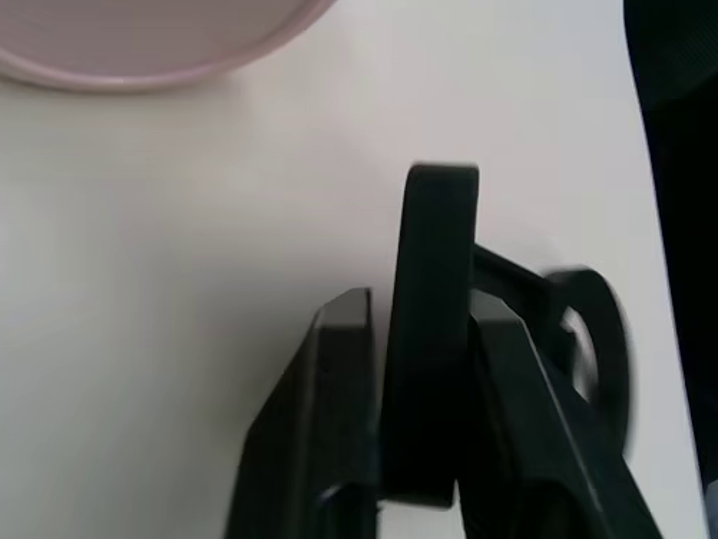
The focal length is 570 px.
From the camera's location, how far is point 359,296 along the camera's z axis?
9.0 centimetres

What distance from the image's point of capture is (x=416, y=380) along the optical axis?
0.071 meters

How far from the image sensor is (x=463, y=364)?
0.237 ft

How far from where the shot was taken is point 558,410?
0.207ft

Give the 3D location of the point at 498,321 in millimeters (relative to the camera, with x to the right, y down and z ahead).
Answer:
(19, 7, 78)

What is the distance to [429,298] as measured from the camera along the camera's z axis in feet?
0.246

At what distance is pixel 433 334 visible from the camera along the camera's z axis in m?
0.073

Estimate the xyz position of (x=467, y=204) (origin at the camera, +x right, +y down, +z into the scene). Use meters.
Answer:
(0.016, -0.009, 0.081)

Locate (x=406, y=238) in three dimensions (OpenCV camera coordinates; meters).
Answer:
(0.006, -0.004, 0.079)

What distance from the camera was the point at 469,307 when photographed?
2.95 inches

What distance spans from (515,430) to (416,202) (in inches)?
1.38

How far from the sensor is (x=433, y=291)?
0.075 meters

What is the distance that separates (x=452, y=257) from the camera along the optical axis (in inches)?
3.05
